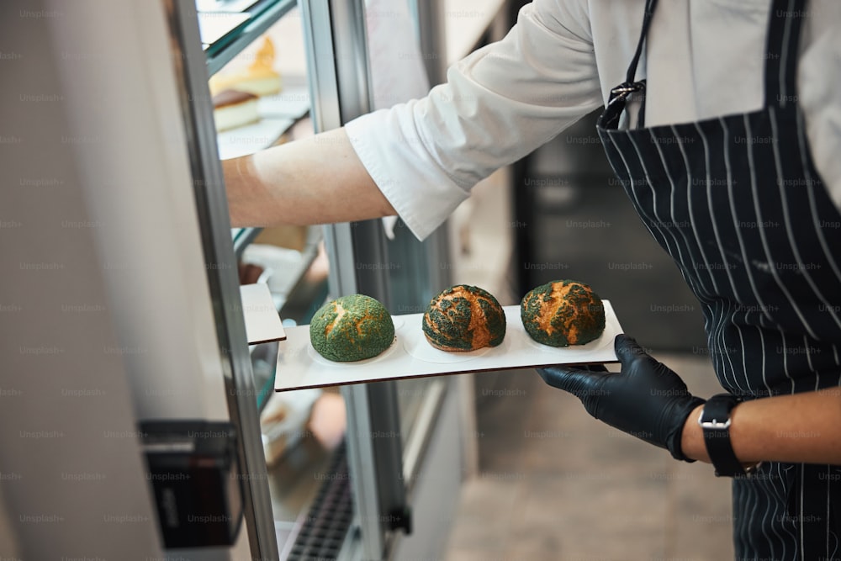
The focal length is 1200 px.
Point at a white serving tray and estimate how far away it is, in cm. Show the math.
Pixel: (431, 358)
Opposite edges: (279, 366), (612, 343)
Span in pixels = √((612 − 279)² + (366 − 343)²) = 334 px
True span ≈ 31.0 cm
Depth = focal length × true span / span in pixels = 1200 × 31.0 / 334 = 111.4 cm
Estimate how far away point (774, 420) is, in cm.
100.1
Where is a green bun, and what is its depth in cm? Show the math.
Pixel: (563, 314)
Opposite edges: (520, 310), (604, 317)
Span in pixels = √((604 − 520)² + (317 − 310)²) = 84 px
True span ≈ 7.9 cm
Depth = focal length × true span / span in pixels = 1200 × 7.9 / 84 = 112.9 cm
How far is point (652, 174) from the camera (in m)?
1.067
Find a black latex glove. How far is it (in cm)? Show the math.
Pixel: (632, 396)
Opposite edges: (537, 369), (685, 418)
Span in pixels = √((685 − 537)² + (418 − 369)²) = 156 px
True span ≈ 14.0 cm
Depth = focal length × true span / span in pixels = 1200 × 14.0 / 156 = 107.7 cm
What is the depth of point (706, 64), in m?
1.020
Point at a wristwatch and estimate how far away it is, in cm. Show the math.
Pixel: (721, 436)
Opposite edges: (713, 395), (730, 476)
Span in pixels = √((730 − 713)² + (476 − 395)²) = 83 px
True span ≈ 7.1 cm
Depth = focal length × true span / span in pixels = 1200 × 7.1 / 83 = 102.7 cm
